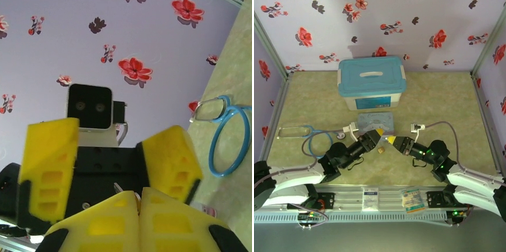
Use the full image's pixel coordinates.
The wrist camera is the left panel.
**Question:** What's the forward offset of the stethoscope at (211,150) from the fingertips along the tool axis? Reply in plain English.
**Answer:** The approach-axis offset between the TCP and the stethoscope at (211,150) is 34.5 cm.

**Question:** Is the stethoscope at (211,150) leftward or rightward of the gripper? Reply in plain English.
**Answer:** For alignment with the stethoscope at (211,150), the direction of travel is right.

